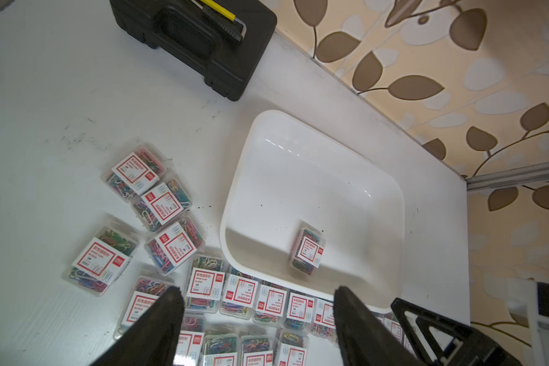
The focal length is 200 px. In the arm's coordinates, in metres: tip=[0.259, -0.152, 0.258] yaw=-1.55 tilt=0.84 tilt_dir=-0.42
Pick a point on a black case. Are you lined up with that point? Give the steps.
Black case: pixel (169, 24)
Where the gripper would land if lowered straight down: (191, 261)
Error right in the image ≈ -0.069 m
Error up in the image ≈ 0.351 m
Image right, in the arm's axes = (cos(yaw), sin(yaw)) = (cos(-1.55), sin(-1.55)) = (0.021, -1.000)
Image up, in the arm's axes = (-sin(yaw), cos(yaw)) = (1.000, 0.021)
Move = error right * image right + error up * image up = -0.069 * (0.021, -1.000) + 0.351 * (1.000, 0.021) = (0.350, 0.076) m
New position = tip + move = (0.259, -0.152) + (0.350, 0.076) = (0.609, -0.076) m
Distance to move = sqrt(0.350^2 + 0.076^2) = 0.358 m
Lined up (within 0.02 m)? 0.358 >= 0.02, so no
